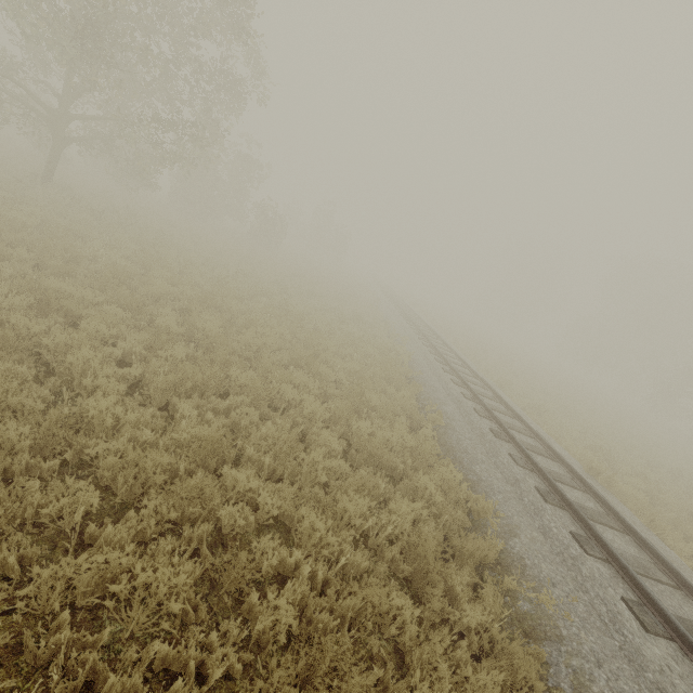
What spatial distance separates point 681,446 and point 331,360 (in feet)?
101

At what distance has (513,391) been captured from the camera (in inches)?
691

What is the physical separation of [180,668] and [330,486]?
9.26 feet

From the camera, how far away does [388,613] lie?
4137 mm

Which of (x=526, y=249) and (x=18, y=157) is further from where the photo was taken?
(x=526, y=249)

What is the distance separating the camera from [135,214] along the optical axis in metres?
16.4

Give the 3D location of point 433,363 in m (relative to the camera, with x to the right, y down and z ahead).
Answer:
(3.74, 0.72, 14.85)

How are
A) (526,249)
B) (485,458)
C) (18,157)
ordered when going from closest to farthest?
(485,458)
(18,157)
(526,249)

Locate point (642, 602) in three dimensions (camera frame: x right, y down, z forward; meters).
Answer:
(4.47, 3.87, 5.23)

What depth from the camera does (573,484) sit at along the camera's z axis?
851 cm

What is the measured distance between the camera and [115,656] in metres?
2.79

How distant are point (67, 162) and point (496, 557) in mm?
30162

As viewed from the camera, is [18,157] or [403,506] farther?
[18,157]

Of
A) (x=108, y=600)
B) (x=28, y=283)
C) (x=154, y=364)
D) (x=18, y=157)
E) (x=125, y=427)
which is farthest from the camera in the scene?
(x=18, y=157)

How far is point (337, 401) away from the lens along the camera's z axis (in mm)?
7621

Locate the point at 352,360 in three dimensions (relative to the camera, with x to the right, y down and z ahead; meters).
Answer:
(0.21, 0.47, 12.14)

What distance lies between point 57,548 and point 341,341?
999cm

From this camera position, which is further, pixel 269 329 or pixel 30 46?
pixel 30 46

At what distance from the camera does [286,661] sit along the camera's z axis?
114 inches

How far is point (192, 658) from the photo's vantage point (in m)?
2.79
